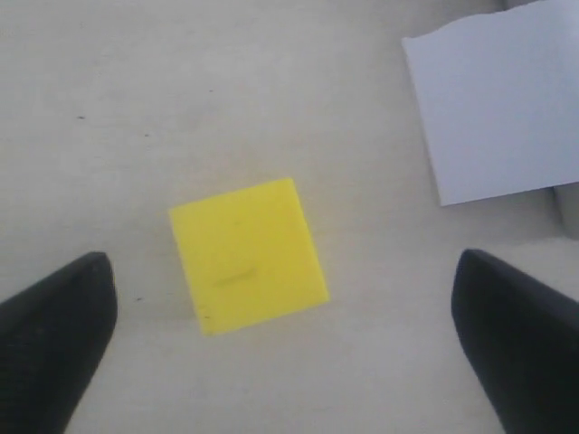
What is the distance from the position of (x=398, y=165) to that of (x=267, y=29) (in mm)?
121

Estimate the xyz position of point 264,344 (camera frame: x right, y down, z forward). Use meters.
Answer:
(-0.011, 0.085, 0.251)

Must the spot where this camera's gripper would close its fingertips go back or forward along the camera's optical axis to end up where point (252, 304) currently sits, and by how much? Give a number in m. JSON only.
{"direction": "forward", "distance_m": 0.073}

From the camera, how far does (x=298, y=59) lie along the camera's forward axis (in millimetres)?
279

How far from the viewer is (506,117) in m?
0.248

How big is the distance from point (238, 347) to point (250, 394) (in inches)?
1.03

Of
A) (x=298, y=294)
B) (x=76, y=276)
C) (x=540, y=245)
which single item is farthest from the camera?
(x=540, y=245)

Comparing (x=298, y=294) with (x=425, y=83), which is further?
(x=425, y=83)

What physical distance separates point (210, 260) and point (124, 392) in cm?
10.8

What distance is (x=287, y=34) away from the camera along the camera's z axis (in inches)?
11.08

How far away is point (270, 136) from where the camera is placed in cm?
27.0

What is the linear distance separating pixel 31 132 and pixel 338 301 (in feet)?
0.685

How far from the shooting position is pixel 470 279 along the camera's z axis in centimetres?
11.3

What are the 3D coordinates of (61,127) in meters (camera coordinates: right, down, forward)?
(-0.133, -0.042, 0.264)

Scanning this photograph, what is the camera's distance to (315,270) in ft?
0.651

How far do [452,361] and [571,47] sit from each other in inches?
7.54

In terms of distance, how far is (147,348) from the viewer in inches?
9.77

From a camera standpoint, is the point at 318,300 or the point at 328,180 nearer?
the point at 318,300

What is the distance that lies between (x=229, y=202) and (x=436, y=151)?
135 millimetres

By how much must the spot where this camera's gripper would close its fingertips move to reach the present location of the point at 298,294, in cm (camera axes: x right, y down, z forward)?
(0.7, 1.5, 7.5)

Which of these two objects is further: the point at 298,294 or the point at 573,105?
the point at 573,105

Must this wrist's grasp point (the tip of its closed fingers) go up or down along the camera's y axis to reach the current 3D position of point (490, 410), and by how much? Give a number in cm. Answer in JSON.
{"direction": "down", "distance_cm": 2.1}

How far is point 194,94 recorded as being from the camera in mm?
272

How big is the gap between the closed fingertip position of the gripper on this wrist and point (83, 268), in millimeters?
52

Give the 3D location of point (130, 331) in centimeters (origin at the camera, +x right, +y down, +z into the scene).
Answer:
(-8.6, 7.6, 24.9)

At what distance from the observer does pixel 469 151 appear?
0.253 metres

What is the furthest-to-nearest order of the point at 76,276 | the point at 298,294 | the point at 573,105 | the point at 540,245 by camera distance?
the point at 540,245, the point at 573,105, the point at 298,294, the point at 76,276
